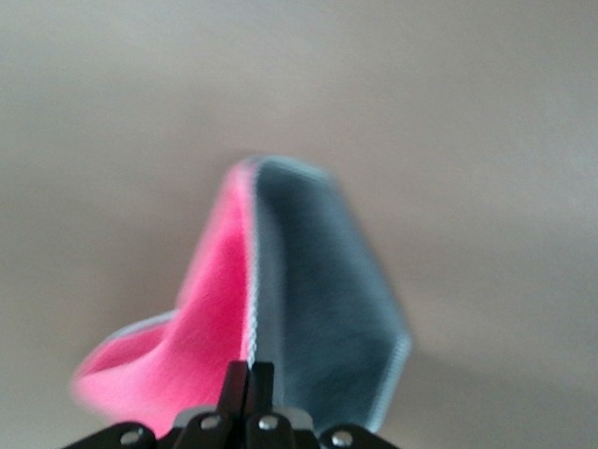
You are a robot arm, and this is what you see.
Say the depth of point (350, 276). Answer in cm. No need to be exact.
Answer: 24 cm
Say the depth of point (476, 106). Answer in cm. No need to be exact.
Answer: 22 cm
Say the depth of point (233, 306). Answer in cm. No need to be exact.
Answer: 22 cm
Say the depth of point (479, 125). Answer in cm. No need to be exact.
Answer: 22 cm
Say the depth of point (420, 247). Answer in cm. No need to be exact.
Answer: 24 cm
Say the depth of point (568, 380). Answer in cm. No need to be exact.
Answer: 24 cm
